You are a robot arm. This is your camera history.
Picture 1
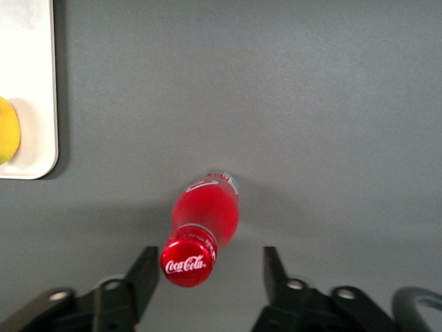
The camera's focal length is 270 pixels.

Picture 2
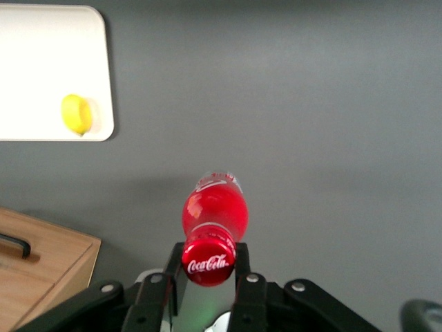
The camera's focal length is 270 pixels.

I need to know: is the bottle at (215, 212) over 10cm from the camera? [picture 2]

yes

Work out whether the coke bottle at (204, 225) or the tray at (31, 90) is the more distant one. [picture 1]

The tray, I'd say.

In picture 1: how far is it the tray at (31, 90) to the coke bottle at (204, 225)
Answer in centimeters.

approx 28.3cm

